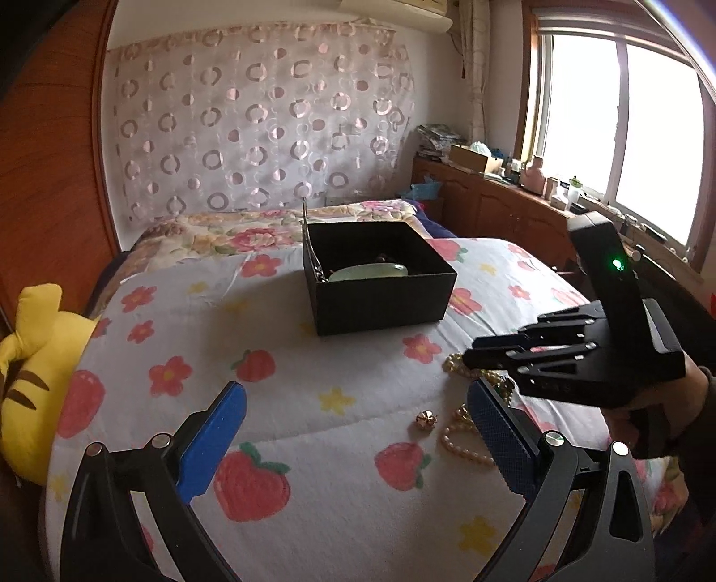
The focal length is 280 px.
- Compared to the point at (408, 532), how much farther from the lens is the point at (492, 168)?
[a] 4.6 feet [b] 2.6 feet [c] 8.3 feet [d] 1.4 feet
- [a]
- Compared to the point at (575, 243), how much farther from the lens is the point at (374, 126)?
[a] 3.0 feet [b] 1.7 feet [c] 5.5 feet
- [c]
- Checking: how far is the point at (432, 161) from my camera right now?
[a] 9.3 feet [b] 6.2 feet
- [b]
